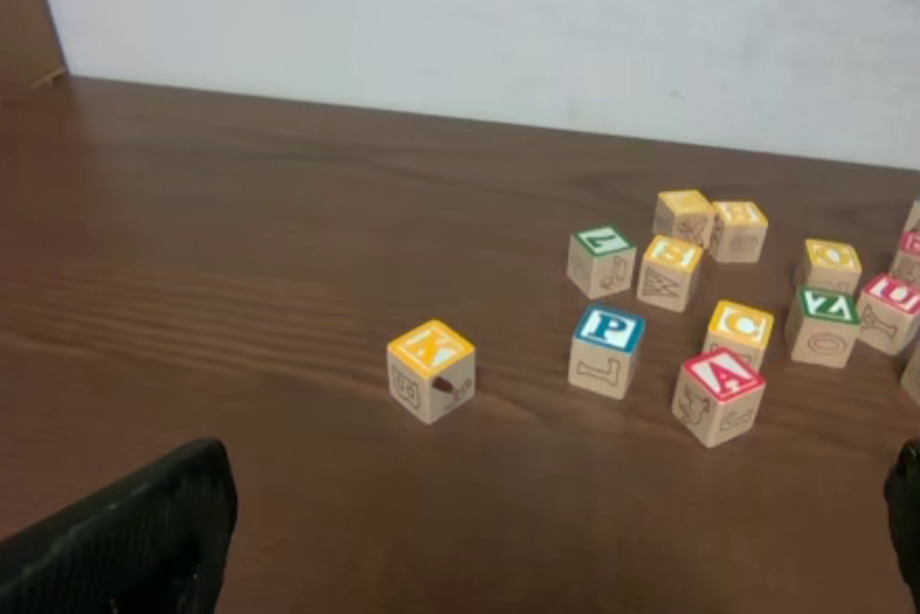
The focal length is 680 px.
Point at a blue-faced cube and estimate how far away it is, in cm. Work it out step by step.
Pixel: (608, 331)
Opposite edges: (593, 390), (616, 310)
Span in pixels = sqrt((616 - 593)**2 + (390 - 310)**2) = 83 px
Physical span ~ 4.1 cm
Distance from the camera = focal length * physical span / span in pixels = 680 * 4.1 / 83 = 33.6 cm
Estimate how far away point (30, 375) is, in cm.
31.7
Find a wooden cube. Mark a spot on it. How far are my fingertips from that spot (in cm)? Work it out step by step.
Where the fingertips would meet: at (550, 480), depth ~ 9.5 cm
Wooden cube: at (429, 354), depth ~ 30.6 cm
Forward = object depth - fingertip depth = 30.6 - 9.5 = 21.1 cm
Right of the fingertips ~ -5.6 cm
Down from the fingertips ~ 1.8 cm
Distance = sqrt(forward**2 + right**2 + down**2) = sqrt(21.1**2 + (-5.6)**2 + 1.8**2) = 21.9 cm
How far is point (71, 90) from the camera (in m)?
0.612
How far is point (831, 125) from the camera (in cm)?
59.2
